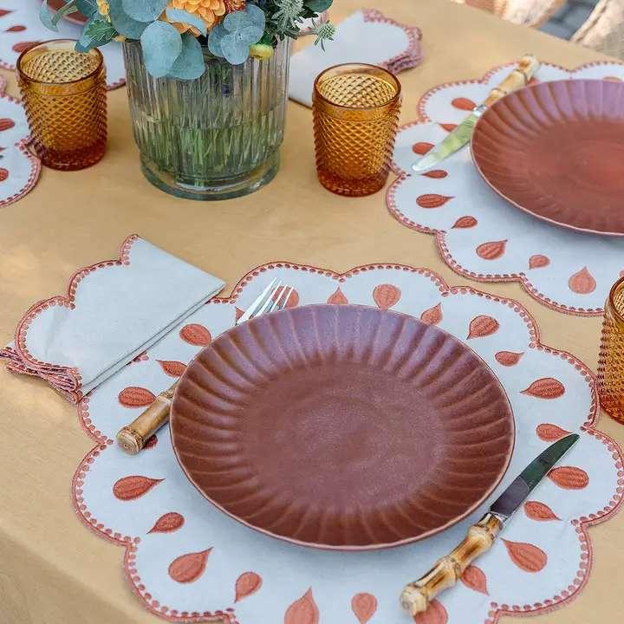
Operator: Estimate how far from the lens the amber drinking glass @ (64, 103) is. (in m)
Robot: approx. 1.39 m
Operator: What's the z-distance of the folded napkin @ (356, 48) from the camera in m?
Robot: approx. 1.61 m
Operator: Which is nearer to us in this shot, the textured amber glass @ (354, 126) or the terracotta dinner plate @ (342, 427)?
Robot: the terracotta dinner plate
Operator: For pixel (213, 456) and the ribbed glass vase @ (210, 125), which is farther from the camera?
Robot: the ribbed glass vase @ (210, 125)
